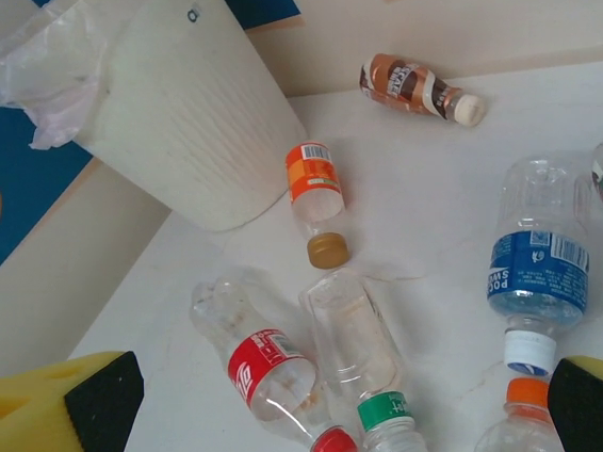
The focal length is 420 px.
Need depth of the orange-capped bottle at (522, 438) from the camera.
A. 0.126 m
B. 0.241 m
B
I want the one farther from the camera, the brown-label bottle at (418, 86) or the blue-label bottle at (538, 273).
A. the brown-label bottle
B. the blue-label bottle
A
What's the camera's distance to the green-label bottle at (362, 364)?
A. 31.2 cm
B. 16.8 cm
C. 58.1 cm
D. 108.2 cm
A
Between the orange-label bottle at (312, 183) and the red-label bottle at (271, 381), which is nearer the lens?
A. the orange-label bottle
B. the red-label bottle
B
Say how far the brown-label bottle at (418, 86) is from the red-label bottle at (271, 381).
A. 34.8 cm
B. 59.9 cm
A
